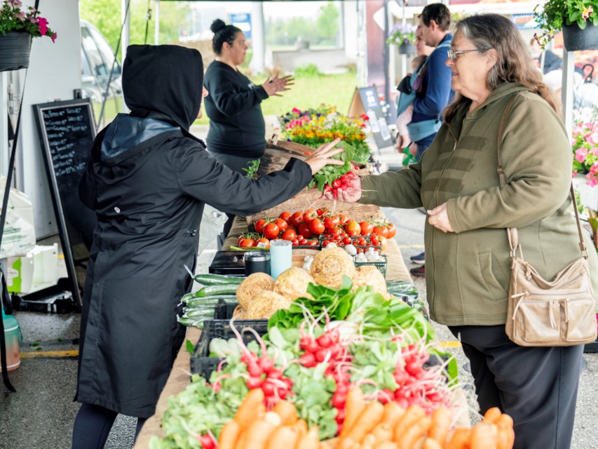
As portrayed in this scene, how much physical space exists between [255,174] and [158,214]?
7.47ft

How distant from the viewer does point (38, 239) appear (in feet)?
19.0

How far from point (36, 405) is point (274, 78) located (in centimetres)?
323

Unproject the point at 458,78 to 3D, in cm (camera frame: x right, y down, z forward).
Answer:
(60, -55, 280)

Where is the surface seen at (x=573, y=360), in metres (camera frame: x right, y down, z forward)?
(1.02, 0.51, 2.77)

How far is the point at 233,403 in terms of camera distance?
1841mm

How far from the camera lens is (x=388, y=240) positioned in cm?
447

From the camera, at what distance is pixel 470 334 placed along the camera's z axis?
2.85 meters

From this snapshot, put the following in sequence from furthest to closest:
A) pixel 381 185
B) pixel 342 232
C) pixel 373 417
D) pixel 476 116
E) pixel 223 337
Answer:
pixel 342 232 → pixel 381 185 → pixel 476 116 → pixel 223 337 → pixel 373 417

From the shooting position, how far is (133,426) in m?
3.93

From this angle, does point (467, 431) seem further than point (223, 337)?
No

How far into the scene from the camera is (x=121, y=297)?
2.84 m

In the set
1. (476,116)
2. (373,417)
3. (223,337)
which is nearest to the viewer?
(373,417)

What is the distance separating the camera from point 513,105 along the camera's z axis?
104 inches

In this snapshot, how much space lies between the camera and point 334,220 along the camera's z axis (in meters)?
4.47

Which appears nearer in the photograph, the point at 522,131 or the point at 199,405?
the point at 199,405

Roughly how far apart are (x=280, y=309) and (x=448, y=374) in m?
0.56

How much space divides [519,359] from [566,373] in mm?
176

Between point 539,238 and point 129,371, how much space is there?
1617mm

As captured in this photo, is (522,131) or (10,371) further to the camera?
(10,371)

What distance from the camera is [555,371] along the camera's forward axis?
109 inches

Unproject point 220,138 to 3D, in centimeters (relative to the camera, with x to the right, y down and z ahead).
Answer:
(-65, -71, 618)

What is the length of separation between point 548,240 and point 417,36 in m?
3.84
